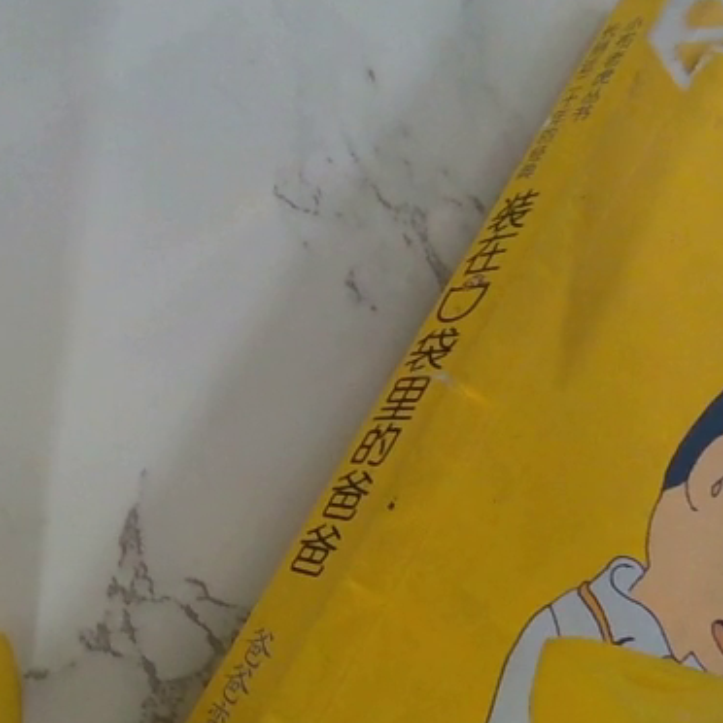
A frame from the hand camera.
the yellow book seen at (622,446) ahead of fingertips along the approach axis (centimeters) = 2.6
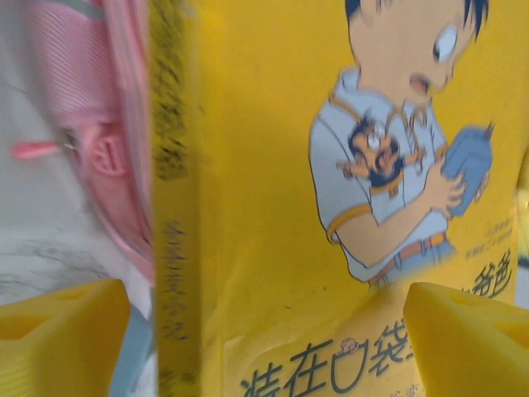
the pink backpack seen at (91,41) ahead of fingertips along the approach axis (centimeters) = 20.2
